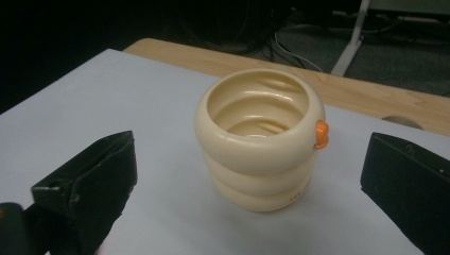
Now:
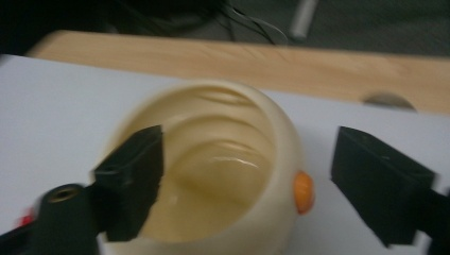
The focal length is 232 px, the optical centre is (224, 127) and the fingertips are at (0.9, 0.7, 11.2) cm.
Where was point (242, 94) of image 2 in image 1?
[293, 79]
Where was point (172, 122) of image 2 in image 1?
[235, 97]
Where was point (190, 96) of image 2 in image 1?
[252, 80]
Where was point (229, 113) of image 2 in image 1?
[277, 95]
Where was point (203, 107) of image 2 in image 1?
[259, 89]
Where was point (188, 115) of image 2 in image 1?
[248, 93]
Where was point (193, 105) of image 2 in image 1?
[253, 87]
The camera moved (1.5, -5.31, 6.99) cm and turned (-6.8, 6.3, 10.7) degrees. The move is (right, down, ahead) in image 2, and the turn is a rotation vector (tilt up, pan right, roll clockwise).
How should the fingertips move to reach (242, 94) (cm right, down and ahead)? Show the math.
In image 1: (293, 79)
Lens distortion: small
With the camera's turn undone = (293, 79) rotated by (6.8, -6.3, -10.7) degrees = (255, 41)
Shift in y = 41 − 94 = -53 px
Pixels from centre = 41 − 127 = -86 px
Depth = (focal length × move down − pixels from centre × move ahead) ÷ shift = (232 × (-5.31) − (-86) × 6.99) ÷ (-53) = (-1231.92 − (-601.14)) ÷ (-53) = -630.78 ÷ (-53) = 11.9 cm
Right of the camera = (x − centre x) × depth ÷ focal length = (242 − 224) × 11.9 ÷ 232 = 0.9 cm
Down from the camera = (y − centre y) × depth ÷ focal length = (94 − 127) × 11.9 ÷ 232 = -1.7 cm
From the fingertips = (right, down, depth) − fingertips = (0.9, -1.7, 11.9) − (0.9, 0.7, 11.2) = (0.0, -2.4, 0.7) cm
Between the fingers? no
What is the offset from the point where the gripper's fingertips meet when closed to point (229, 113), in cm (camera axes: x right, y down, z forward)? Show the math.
In image 1: (277, 95)
Lens distortion: small
With the camera's turn undone = (277, 95) rotated by (6.8, -6.3, -10.7) degrees = (242, 60)
Shift in y = 60 − 113 = -53 px
Pixels from centre = 60 − 127 = -67 px
Depth = (focal length × move down − pixels from centre × move ahead) ÷ shift = (232 × (-5.31) − (-67) × 6.99) ÷ (-53) = (-1231.92 − (-468.33)) ÷ (-53) = -763.59 ÷ (-53) = 14.4 cm
Right of the camera = (x − centre x) × depth ÷ focal length = (229 − 224) × 14.4 ÷ 232 = 0.3 cm
Down from the camera = (y − centre y) × depth ÷ focal length = (113 − 127) × 14.4 ÷ 232 = -0.9 cm
From the fingertips = (right, down, depth) − fingertips = (0.3, -0.9, 14.4) − (0.9, 0.7, 11.2) = (-0.6, -1.6, 3.2) cm
Between the fingers? no
